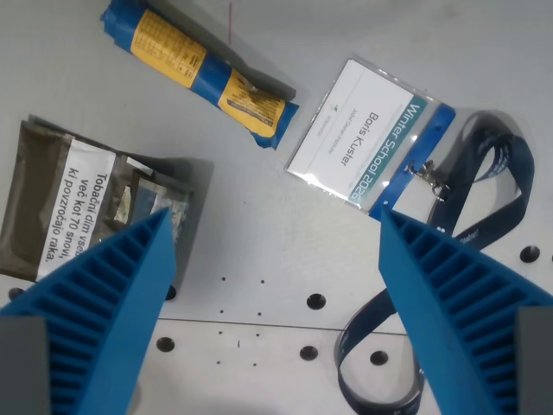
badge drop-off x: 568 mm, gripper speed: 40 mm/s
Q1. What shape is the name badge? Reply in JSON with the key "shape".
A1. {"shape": "rectangular"}

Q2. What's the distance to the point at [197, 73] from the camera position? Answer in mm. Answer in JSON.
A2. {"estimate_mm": 373}

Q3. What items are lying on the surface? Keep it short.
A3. Tobacco pouch, blue and yellow roll, name badge, dark blue lanyard

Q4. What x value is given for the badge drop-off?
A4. The badge drop-off x value is 568 mm.

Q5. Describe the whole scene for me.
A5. The camera looks down on a pale grey surface dotted with dark holes, with two blue ribbed gripper fingers reaching in from the left and right. A blue and yellow rolled packet lies near the top, a brown pouch with a white printed warning label is on the left, and a name badge with a dark blue lanyard is on the right.

